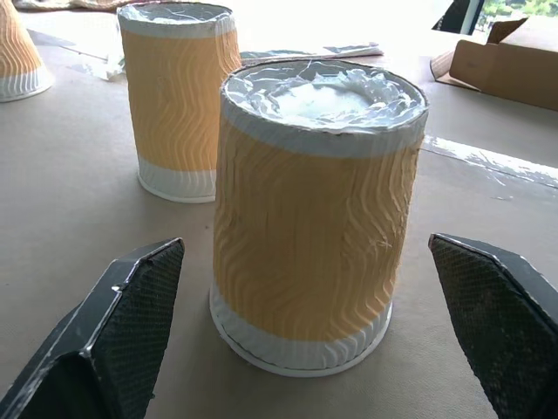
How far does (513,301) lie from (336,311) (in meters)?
0.048

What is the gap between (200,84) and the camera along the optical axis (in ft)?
0.508

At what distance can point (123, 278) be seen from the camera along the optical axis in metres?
0.069

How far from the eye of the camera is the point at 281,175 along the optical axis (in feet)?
0.271

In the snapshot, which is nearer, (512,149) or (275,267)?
(275,267)

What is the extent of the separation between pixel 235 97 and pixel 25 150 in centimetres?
19.6

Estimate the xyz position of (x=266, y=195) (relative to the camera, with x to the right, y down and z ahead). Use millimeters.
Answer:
(-2, -3, 86)

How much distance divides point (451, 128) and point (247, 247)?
220mm

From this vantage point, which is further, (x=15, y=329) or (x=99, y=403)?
(x=15, y=329)

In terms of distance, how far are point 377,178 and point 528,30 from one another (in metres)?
0.355

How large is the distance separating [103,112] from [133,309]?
243 mm

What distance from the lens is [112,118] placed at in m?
0.257

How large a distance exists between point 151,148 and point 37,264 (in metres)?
0.073

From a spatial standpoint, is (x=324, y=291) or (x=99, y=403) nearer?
(x=99, y=403)

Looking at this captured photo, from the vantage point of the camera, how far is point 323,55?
1.258 feet

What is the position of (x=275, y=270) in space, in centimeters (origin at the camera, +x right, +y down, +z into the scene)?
(0.0, 1.7, 9.5)

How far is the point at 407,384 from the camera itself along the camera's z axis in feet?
0.352

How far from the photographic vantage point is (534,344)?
0.061 metres

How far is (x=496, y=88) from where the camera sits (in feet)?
1.059

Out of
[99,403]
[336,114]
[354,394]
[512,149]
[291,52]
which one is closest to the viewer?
[99,403]

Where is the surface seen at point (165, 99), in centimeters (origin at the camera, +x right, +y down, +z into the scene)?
(-5.1, -5.1, 16.0)

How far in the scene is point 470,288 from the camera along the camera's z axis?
0.080 m

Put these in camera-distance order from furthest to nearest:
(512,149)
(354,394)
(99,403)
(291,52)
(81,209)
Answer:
(291,52)
(512,149)
(81,209)
(354,394)
(99,403)
